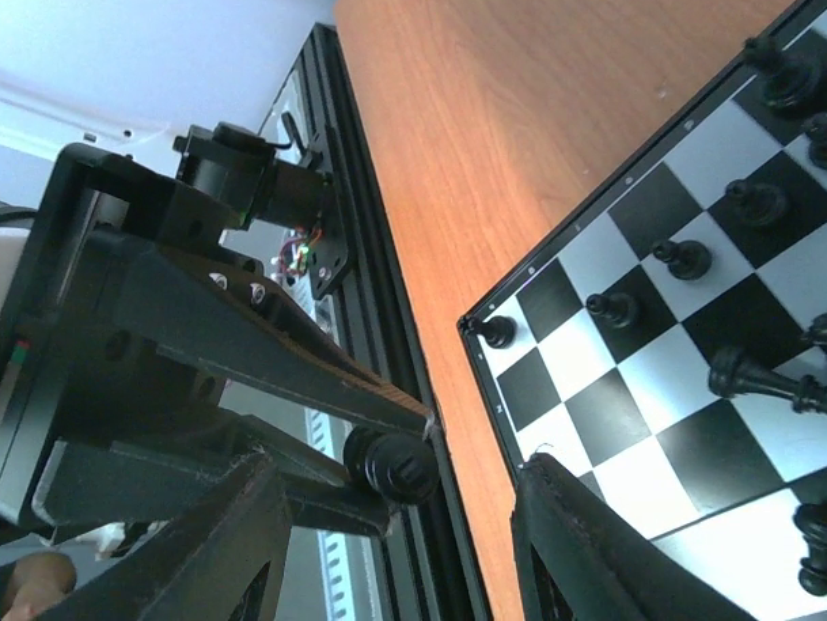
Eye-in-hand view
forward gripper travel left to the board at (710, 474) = 7.0 cm
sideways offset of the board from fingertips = right: 10.9 cm
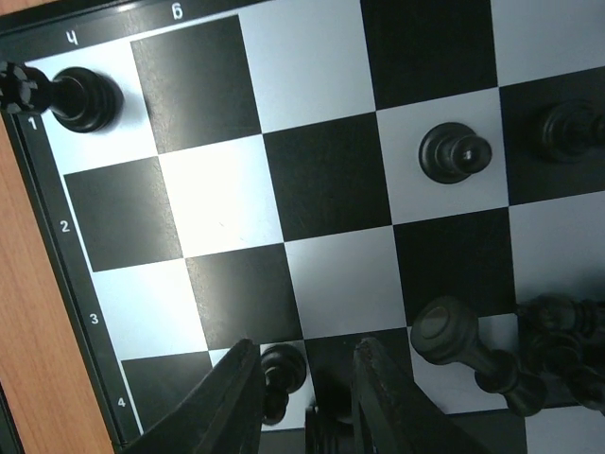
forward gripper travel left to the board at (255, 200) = 2.8 cm
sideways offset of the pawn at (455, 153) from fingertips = right: 3.2 cm
